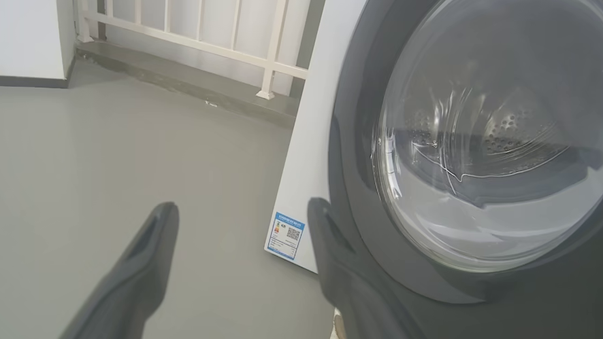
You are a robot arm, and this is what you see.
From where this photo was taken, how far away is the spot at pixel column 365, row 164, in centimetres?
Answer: About 59.2 centimetres.
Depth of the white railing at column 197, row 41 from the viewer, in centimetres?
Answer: The white railing at column 197, row 41 sits about 162.1 centimetres away.
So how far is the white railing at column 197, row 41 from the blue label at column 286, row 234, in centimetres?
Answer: About 127.5 centimetres, straight-line.
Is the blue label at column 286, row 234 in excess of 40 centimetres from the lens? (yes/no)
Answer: yes
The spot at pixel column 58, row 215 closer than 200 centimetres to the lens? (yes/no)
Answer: yes
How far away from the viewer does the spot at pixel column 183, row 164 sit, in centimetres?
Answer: Approximately 107.3 centimetres.
